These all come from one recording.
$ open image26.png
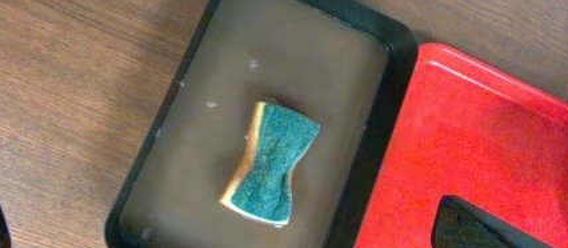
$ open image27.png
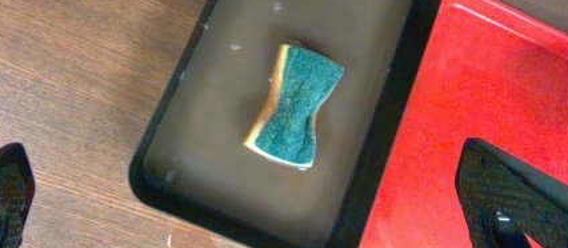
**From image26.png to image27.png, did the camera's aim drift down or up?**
down

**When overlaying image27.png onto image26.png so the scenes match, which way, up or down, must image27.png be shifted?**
down

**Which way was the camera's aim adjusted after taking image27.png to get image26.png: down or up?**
up

